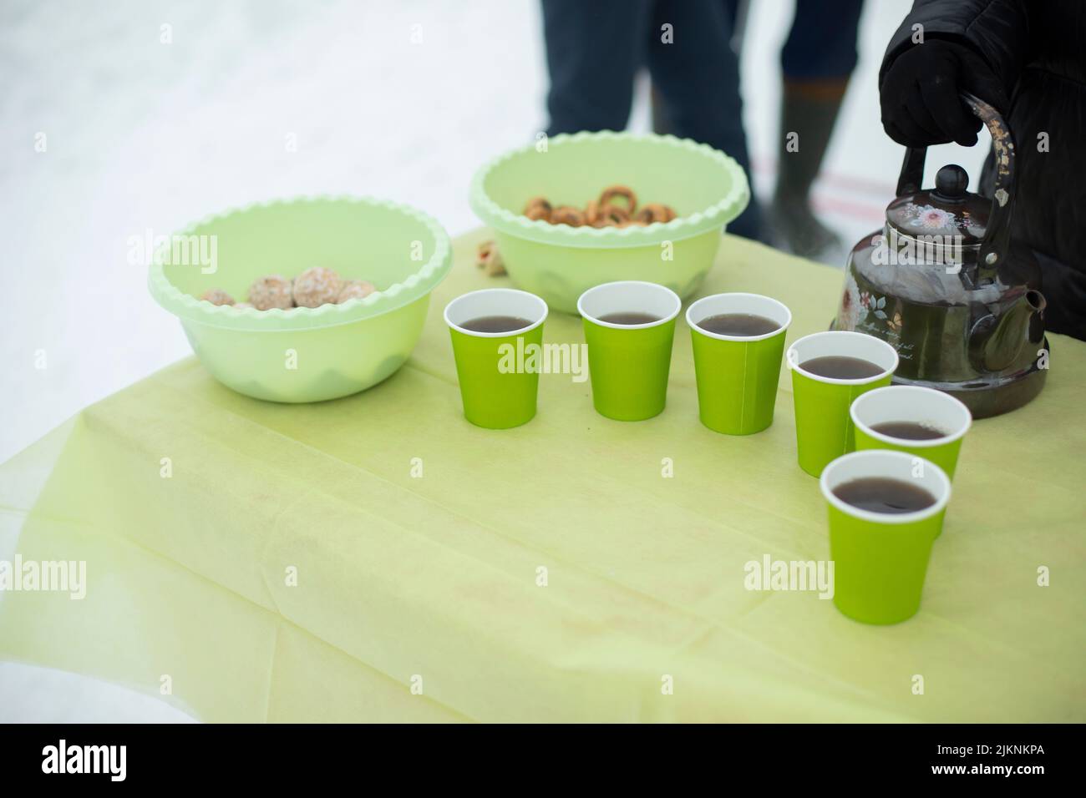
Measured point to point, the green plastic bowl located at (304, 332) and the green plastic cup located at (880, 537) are 1.6 feet apart.
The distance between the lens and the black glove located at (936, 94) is 4.3 feet.
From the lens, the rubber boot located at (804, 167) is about 8.6 feet away.
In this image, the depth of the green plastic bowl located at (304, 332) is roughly 4.3 feet.
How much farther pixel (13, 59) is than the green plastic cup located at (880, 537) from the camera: 7.4 feet.
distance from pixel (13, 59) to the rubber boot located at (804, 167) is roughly 5.4 feet
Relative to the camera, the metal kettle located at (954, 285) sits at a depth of 4.1 feet.
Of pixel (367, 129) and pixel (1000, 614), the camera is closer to pixel (1000, 614).
